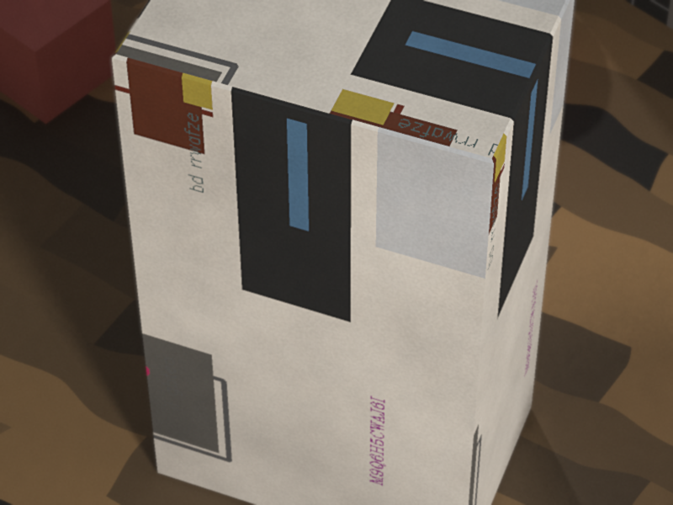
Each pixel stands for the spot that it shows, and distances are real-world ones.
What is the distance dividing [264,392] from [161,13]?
12.1 cm

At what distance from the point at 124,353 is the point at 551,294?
136mm

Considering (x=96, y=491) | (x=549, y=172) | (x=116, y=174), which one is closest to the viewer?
(x=549, y=172)

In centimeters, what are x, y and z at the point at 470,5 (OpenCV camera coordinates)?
(3.2, -6.0, 53.8)

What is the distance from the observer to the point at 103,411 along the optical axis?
0.674 meters

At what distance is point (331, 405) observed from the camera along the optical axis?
1.965 ft

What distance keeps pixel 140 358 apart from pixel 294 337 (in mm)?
116

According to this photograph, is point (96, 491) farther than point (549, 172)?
Yes

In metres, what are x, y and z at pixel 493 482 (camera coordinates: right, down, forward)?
(0.045, 0.067, 0.642)

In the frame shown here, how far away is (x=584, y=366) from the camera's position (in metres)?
0.684

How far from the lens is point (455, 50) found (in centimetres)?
52.8

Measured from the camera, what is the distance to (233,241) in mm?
562

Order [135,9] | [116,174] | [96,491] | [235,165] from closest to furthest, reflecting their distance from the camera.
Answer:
[235,165]
[96,491]
[116,174]
[135,9]

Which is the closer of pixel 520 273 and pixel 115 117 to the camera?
pixel 520 273

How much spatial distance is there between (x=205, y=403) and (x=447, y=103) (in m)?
0.144

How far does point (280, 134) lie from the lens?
1.723ft

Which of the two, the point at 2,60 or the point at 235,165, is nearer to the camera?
the point at 235,165

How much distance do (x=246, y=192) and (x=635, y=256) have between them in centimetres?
20.5

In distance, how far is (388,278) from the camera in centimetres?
55.0

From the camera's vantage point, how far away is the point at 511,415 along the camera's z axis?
25.21 inches

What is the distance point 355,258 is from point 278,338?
0.154 feet

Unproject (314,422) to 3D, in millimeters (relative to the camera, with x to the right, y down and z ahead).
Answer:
(-6, 47, 608)

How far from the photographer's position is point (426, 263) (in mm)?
540
